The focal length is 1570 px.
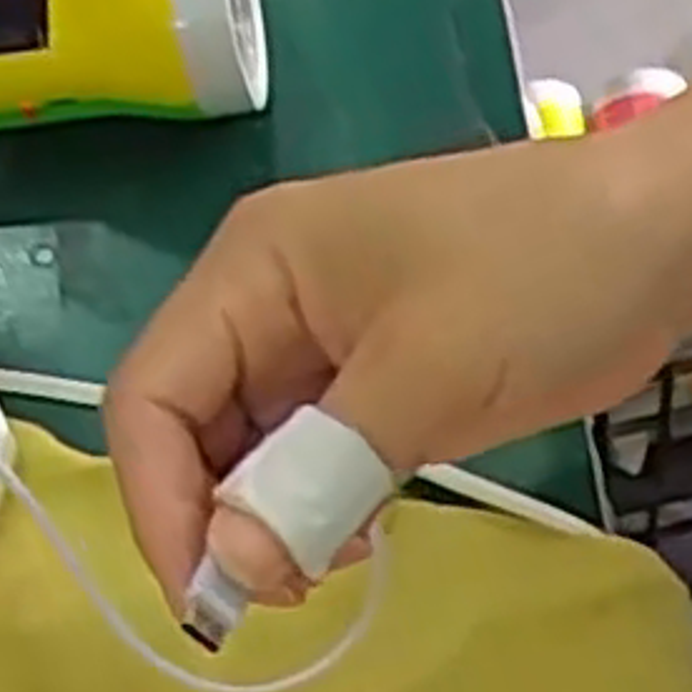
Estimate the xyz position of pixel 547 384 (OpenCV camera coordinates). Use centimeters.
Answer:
(3.6, 0.7, 28.2)

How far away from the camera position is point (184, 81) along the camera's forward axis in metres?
0.422

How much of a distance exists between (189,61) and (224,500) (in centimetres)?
18.3

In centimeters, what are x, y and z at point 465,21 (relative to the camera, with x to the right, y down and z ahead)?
(3.5, -9.4, 46.6)

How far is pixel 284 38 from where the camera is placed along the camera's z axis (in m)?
0.461

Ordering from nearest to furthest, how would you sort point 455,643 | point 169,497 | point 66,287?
point 169,497 → point 455,643 → point 66,287

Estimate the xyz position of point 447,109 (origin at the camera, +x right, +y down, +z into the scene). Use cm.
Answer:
(2.9, -6.8, 45.9)

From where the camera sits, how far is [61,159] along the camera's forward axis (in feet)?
1.450

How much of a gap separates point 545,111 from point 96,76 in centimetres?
43.2

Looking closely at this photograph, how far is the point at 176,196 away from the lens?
446mm

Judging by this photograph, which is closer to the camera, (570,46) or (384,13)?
(384,13)

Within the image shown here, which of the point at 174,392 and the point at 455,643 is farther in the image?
the point at 455,643

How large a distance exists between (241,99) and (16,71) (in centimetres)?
6.0

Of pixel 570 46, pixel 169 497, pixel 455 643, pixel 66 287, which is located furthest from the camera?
pixel 570 46

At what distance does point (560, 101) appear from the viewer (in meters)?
0.818

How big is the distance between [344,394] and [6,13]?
20.9cm

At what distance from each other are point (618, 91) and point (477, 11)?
0.362 metres

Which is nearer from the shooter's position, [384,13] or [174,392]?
[174,392]

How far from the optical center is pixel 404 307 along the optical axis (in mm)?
276

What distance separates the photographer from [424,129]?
459 millimetres

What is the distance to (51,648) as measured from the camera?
368 millimetres

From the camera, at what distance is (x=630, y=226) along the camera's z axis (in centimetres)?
28.0

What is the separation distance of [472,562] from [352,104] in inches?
5.85
